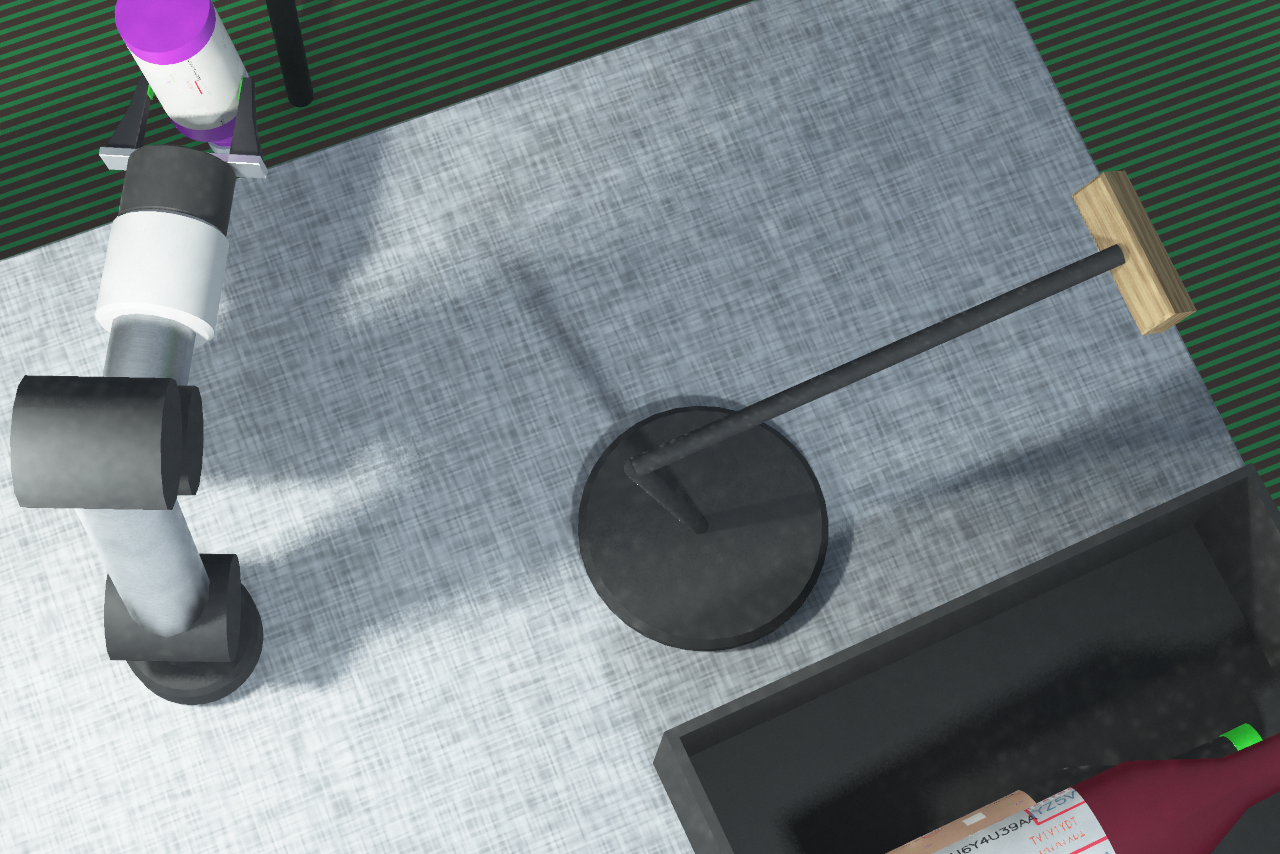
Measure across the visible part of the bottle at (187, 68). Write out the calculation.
Physical span ≈ 5.5 cm
Edges: (151, 87), (233, 46)
Apparent span = √((233 - 151)² + (87 - 46)²) = 92 px
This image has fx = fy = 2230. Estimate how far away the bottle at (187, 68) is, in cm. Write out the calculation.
Distance from the camera = focal length · physical span / apparent span = 2230 · 5.5 / 92 = 133.3 cm
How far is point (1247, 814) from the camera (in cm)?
142.3
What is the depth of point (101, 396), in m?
1.071
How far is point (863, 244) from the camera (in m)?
1.530
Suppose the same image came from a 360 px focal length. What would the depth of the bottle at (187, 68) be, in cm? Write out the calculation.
Distance from the camera = focal length · physical span / apparent span = 360 · 5.5 / 92 = 21.5 cm
